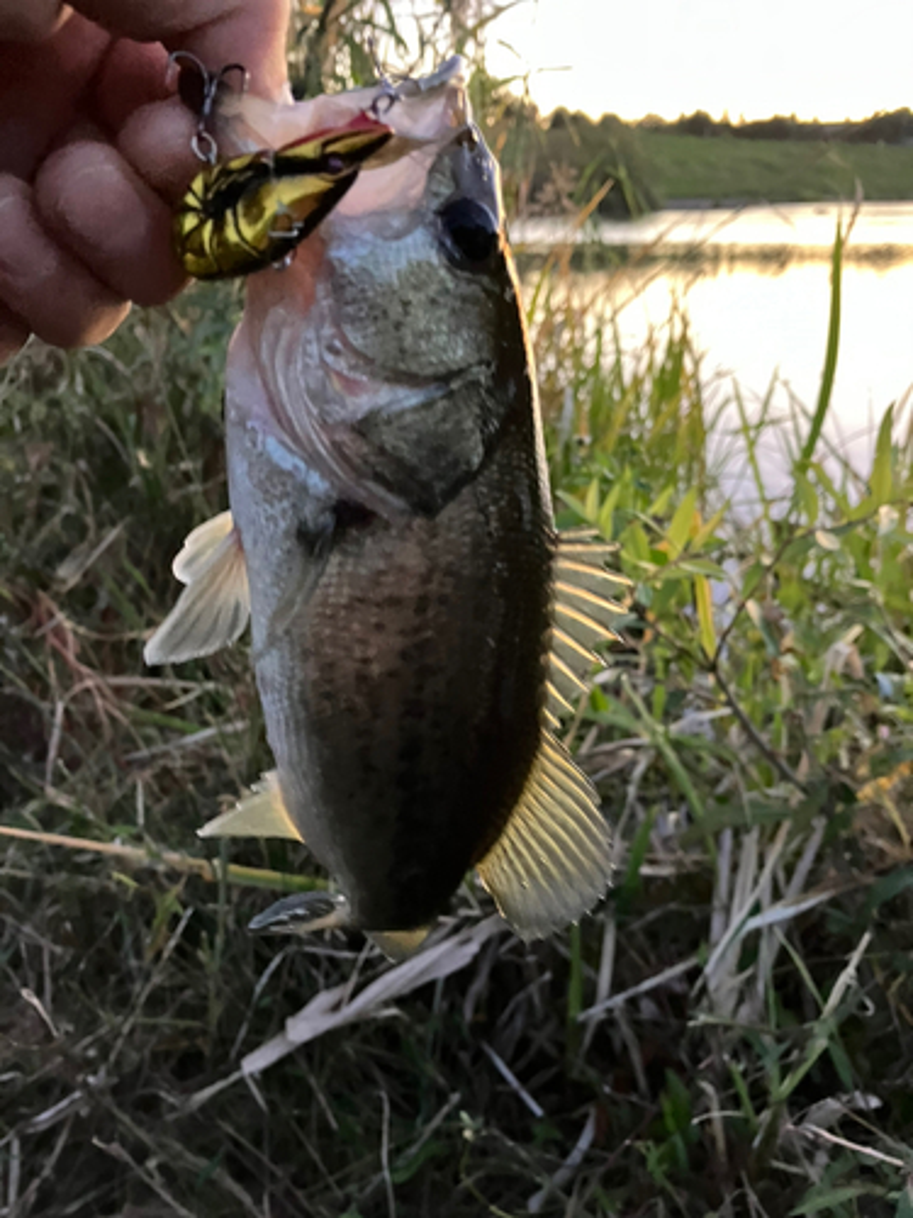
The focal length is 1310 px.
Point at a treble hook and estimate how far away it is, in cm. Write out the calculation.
Position in the image: (203, 98)
Edges: (193, 54), (208, 164)
Span in the image = √((208 - 193)² + (164 - 54)²) = 111 px
Actual span ≈ 2.3 cm
Distance = focal length · actual span / span in the image = 1310 · 2.3 / 111 = 27.1 cm
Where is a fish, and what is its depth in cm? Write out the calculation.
Position in the image: (402, 549)
Edges: (366, 96), (424, 936)
Span in the image = √((424 - 366)² + (936 - 96)²) = 842 px
Actual span ≈ 17.8 cm
Distance = focal length · actual span / span in the image = 1310 · 17.8 / 842 = 27.7 cm
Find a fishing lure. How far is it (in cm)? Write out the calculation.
Position in the image: (261, 186)
Edges: (176, 242), (373, 115)
Span in the image = √((373 - 176)² + (242 - 115)²) = 234 px
Actual span ≈ 4.3 cm
Distance = focal length · actual span / span in the image = 1310 · 4.3 / 234 = 24.1 cm
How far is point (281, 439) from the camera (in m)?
0.272
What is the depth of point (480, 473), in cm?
27.6
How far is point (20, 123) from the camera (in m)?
0.324
